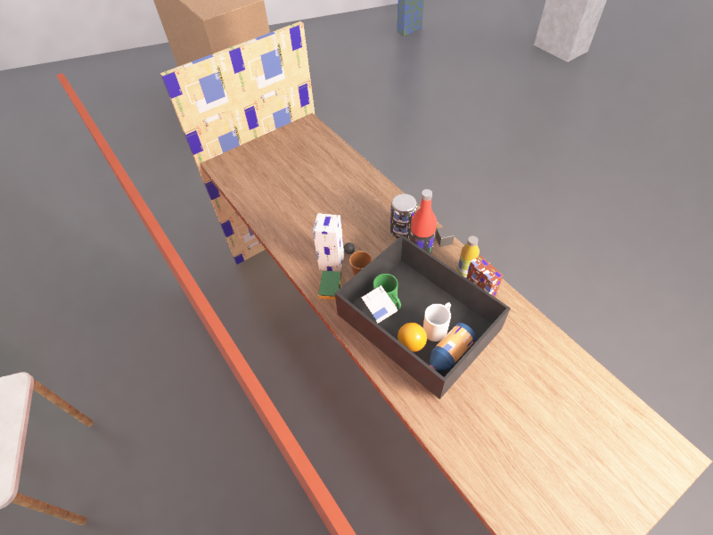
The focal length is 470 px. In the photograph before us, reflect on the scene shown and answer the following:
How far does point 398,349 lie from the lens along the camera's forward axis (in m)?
1.29

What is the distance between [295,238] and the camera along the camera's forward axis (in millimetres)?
1662

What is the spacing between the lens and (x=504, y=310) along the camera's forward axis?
1337 millimetres

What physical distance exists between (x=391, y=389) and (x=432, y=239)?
0.48 m

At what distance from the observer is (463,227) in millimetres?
2554

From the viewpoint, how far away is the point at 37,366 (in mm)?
2150

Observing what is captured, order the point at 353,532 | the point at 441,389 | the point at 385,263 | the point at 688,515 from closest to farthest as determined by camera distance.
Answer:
the point at 353,532
the point at 441,389
the point at 385,263
the point at 688,515

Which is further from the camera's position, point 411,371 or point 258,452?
point 258,452

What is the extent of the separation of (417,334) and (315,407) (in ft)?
2.78

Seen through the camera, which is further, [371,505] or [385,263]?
[371,505]

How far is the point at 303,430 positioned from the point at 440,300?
0.87 m

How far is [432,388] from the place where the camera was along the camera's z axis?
1279 millimetres

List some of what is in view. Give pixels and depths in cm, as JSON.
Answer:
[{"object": "mug", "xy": [437, 317], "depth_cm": 142.0}, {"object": "bottle", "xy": [424, 224], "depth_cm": 141.0}, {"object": "box", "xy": [329, 242], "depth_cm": 144.7}, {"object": "sponge", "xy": [329, 284], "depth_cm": 150.7}]

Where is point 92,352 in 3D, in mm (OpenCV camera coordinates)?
(-1222, 394, 2181)

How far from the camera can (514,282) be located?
232.8 centimetres

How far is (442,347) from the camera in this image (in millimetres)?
1310

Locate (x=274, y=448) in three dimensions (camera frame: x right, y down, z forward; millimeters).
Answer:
(-331, 724, 1891)

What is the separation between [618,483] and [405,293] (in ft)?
2.44
